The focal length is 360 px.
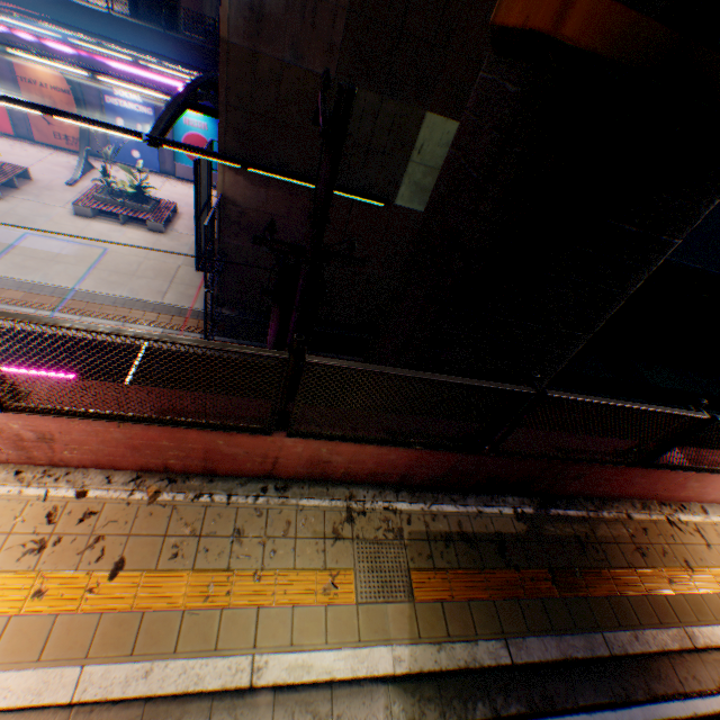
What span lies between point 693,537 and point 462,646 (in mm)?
4858

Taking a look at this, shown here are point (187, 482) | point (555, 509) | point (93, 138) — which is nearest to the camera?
point (187, 482)

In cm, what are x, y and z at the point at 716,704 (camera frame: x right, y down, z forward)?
(436, 422, 441)

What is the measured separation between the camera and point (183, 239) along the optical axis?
61.1 feet

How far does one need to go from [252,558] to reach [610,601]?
4.66 m

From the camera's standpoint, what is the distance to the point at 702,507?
6469 mm

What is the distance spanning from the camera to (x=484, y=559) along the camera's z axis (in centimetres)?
466

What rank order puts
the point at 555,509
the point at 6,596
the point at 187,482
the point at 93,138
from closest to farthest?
1. the point at 6,596
2. the point at 187,482
3. the point at 555,509
4. the point at 93,138

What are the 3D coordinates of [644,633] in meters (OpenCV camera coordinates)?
(3.60, 3.47, 4.56)

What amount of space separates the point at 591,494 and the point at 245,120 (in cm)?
1322

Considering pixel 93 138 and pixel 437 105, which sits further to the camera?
pixel 93 138

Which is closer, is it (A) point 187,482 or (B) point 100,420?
(B) point 100,420

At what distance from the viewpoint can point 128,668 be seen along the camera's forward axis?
3.08 metres

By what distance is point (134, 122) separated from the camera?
2062cm

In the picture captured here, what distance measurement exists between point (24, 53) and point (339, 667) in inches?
680

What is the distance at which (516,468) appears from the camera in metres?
4.96

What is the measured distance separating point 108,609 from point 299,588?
1.76 m

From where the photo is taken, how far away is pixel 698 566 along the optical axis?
5551mm

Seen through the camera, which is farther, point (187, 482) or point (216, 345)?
point (187, 482)

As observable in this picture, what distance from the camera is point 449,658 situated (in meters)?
3.79

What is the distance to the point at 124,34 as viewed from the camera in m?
18.2

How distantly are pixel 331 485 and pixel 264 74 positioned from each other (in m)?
11.7

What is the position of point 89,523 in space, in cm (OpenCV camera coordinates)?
(-280, 170, 373)
